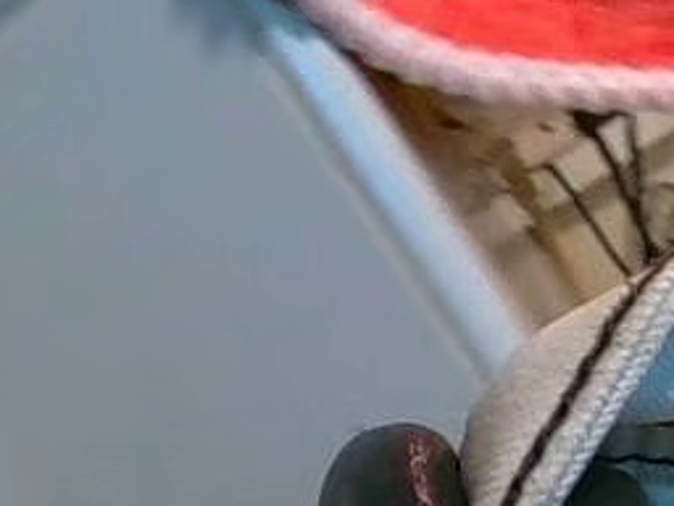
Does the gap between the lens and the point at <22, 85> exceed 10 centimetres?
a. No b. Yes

b. Yes

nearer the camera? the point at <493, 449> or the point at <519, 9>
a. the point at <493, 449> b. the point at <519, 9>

a. the point at <493, 449>

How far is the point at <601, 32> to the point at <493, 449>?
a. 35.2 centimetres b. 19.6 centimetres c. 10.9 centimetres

b. 19.6 centimetres

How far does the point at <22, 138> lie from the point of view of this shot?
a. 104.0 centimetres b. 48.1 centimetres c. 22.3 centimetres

c. 22.3 centimetres

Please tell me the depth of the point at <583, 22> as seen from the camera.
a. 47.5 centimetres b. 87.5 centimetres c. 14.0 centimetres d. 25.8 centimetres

d. 25.8 centimetres

